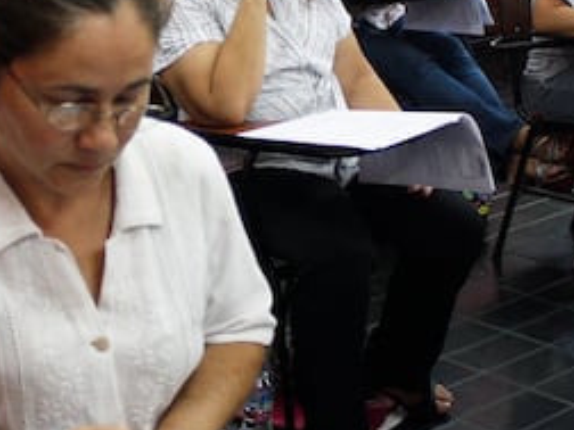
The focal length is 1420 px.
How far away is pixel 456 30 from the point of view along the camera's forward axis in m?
4.69

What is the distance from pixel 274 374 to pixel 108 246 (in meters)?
1.97

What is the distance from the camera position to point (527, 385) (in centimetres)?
368

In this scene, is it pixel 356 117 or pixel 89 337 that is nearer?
pixel 89 337

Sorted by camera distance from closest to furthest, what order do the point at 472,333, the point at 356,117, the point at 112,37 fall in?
1. the point at 112,37
2. the point at 356,117
3. the point at 472,333

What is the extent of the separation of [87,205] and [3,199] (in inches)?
4.5

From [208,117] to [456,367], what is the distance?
110 centimetres

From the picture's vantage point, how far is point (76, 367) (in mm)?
1542

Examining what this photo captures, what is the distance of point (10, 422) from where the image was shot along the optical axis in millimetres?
1551

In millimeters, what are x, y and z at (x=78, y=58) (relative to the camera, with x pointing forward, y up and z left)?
(1443, 161, 213)

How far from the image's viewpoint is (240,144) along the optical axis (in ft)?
9.67

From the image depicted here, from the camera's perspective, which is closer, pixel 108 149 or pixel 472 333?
pixel 108 149

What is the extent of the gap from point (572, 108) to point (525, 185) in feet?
1.12

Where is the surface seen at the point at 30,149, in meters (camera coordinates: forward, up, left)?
(1.50, 0.07, 0.27)

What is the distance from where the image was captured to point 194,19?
320 centimetres

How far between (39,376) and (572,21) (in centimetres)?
306

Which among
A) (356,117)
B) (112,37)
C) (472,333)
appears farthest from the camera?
(472,333)

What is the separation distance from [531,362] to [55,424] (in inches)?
96.1

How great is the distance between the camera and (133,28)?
1471mm

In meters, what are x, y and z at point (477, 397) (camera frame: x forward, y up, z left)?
(3.62, -0.45, -0.47)

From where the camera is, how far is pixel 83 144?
1471mm

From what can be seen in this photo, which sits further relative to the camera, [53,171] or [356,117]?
[356,117]

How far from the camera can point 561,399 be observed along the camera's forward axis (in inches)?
141
